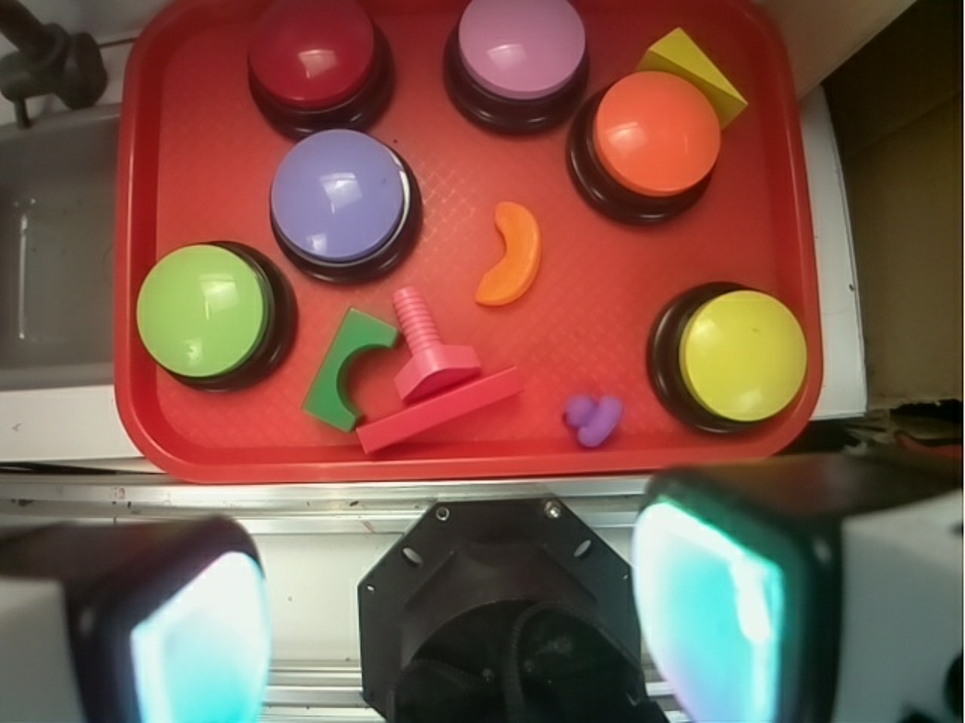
Tell me the distance from the viewpoint to the small glossy orange crescent segment. 278 mm
what is distance of the red tray to the camera 291 mm
60 mm: is the orange button wider than that? Answer yes or no. yes
